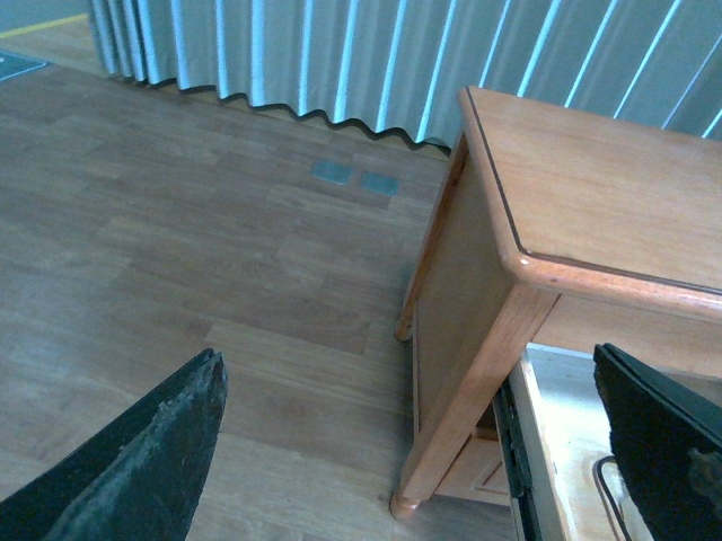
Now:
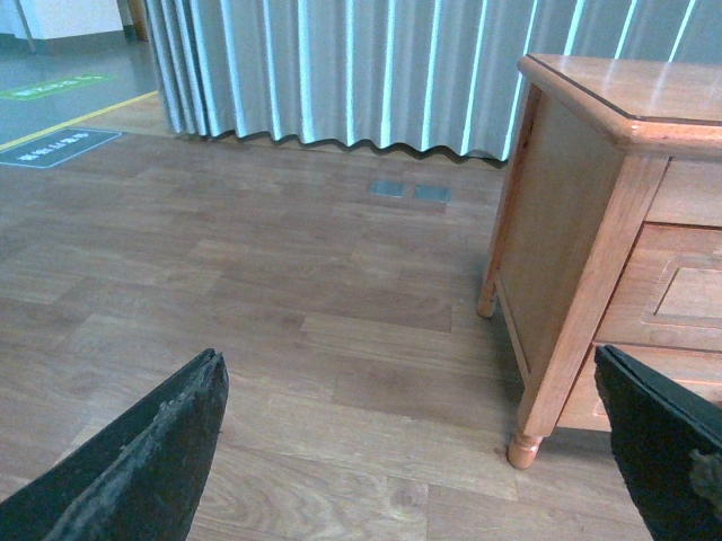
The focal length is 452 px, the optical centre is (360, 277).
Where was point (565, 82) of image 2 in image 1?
[485, 156]
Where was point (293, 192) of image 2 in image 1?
[230, 165]
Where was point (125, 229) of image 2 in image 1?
[29, 192]
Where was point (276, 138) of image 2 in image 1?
[222, 96]
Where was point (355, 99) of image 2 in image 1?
[311, 66]
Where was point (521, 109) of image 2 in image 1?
[454, 146]
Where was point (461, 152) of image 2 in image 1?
[417, 139]
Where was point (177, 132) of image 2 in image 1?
[111, 72]
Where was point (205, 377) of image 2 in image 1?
on the gripper
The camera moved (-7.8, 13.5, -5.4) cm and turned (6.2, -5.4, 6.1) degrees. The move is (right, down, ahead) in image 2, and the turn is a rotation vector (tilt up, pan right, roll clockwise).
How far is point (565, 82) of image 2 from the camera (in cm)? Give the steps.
In image 1: (485, 156)
Lens distortion: small
With the camera's turn undone = (485, 156) rotated by (-6.2, 5.4, -6.1) degrees = (517, 190)
Disparity in y = 190 − 82 = 108 px
Pixels from centre = 190 − 277 = -87 px
Depth = (focal length × move down − pixels from centre × move ahead) / disparity = (452 × 13.5 − (-87) × (-5.4)) / 108 = (6102 − 469.8) / 108 = 5632.2 / 108 = 52.1 cm
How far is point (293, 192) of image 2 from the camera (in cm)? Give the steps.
In image 1: (230, 165)
Lens distortion: small
With the camera's turn undone = (230, 165) rotated by (-6.2, 5.4, -6.1) degrees = (269, 229)
Disparity in y = 229 − 192 = 37 px
Pixels from centre = 229 − 277 = -48 px
Depth = (focal length × move down − pixels from centre × move ahead) / disparity = (452 × 13.5 − (-48) × (-5.4)) / 37 = (6102 − 259.2) / 37 = 5842.8 / 37 = 157.9 cm
